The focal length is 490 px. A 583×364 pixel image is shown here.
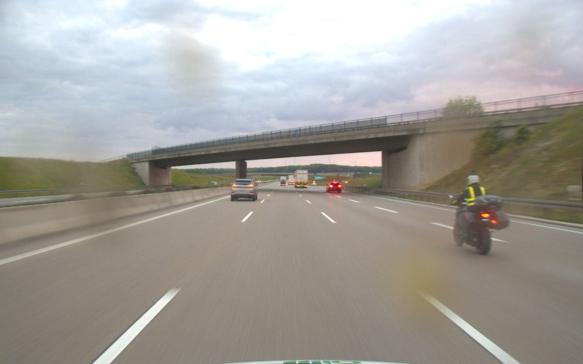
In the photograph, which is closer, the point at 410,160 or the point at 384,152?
the point at 410,160

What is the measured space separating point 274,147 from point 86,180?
3034 centimetres

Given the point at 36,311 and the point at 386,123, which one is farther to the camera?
the point at 386,123

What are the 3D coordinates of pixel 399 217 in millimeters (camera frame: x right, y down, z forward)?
(4293, 1553, 20495)

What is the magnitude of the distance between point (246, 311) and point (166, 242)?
6611 millimetres

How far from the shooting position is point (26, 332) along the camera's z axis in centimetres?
481

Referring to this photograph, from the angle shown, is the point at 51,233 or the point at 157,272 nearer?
the point at 157,272

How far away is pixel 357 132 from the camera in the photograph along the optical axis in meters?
58.1

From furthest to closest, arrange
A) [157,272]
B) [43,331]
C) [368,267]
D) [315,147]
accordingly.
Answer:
[315,147], [368,267], [157,272], [43,331]

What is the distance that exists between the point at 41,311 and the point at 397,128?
50.5 meters

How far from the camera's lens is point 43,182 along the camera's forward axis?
207ft

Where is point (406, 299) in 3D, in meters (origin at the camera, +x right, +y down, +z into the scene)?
(1.42, 1.48, 6.30)

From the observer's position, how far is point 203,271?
8021 mm

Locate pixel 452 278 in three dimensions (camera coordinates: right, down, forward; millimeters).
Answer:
(2443, 1484, 7660)

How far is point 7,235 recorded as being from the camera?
11.3 metres

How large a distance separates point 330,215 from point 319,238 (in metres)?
8.45

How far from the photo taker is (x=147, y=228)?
15125 millimetres

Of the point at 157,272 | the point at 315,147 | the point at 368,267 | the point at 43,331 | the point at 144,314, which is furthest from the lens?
the point at 315,147

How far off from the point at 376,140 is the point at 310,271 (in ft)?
175

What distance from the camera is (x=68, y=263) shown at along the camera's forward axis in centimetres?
878

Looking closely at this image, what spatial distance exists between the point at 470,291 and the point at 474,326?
1.78m

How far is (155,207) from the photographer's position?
24.2 m

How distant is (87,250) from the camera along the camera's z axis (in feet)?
34.0
